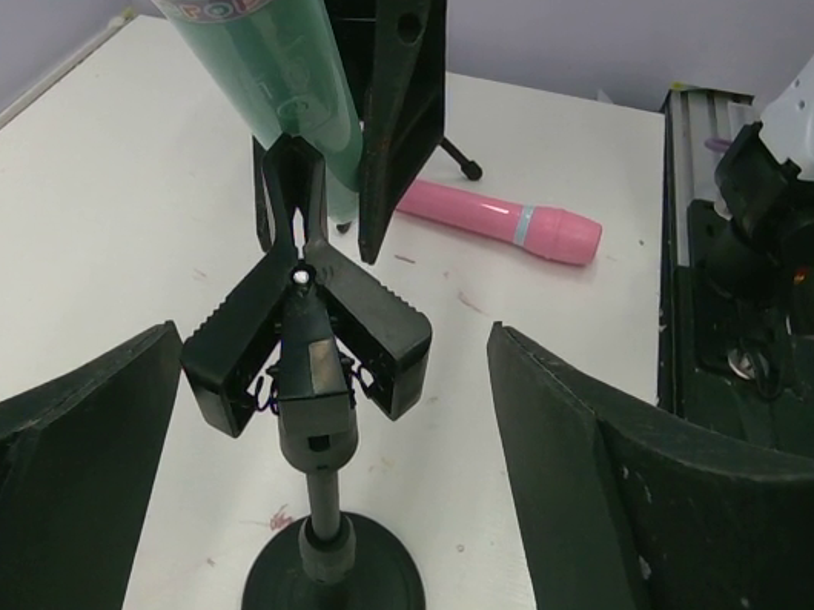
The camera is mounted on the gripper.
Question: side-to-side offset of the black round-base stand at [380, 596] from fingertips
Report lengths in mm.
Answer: right 19 mm

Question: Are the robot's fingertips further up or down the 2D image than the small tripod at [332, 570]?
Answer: up

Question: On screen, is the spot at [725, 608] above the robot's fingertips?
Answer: no

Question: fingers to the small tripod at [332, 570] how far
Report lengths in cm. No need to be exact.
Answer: 16 cm

